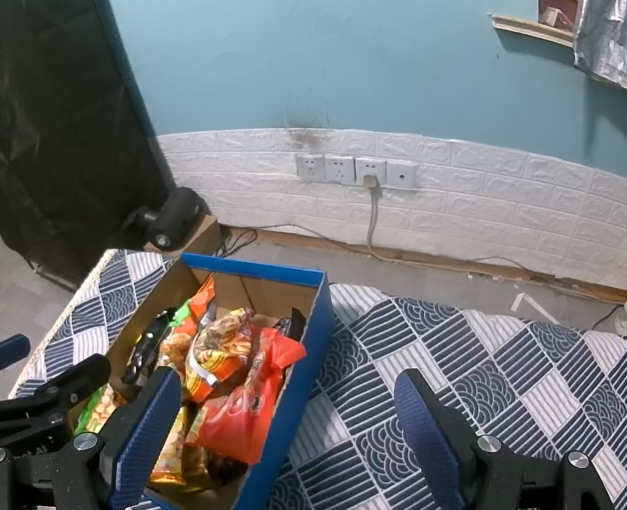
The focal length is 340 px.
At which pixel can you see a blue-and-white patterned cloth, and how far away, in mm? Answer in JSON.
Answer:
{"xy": [496, 399], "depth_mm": 367}

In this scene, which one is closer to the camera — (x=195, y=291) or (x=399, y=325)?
(x=399, y=325)

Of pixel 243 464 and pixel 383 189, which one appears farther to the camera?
pixel 383 189

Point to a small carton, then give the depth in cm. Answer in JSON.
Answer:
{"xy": [203, 238], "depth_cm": 115.3}

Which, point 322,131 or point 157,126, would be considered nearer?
point 322,131

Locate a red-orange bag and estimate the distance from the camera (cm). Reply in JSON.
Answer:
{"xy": [241, 415], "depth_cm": 26.8}

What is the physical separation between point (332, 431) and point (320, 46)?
77.8 centimetres

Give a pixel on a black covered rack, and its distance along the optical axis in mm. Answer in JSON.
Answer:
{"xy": [41, 121], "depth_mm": 644}

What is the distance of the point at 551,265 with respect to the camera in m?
0.868

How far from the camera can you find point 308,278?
411mm

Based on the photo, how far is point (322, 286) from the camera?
1.258 feet

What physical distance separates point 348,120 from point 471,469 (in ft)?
2.812

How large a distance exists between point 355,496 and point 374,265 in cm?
81.8

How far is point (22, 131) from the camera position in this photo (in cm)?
60.1

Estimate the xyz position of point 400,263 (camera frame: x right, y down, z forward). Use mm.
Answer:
(275, 22, 1062)

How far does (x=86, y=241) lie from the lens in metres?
0.889

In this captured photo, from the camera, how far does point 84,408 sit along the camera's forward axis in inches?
12.11

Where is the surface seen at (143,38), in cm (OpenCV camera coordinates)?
(-48.5, -66.7, 78.5)

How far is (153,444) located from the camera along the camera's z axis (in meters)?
0.086

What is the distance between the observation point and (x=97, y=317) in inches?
21.52

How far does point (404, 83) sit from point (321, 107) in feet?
0.738
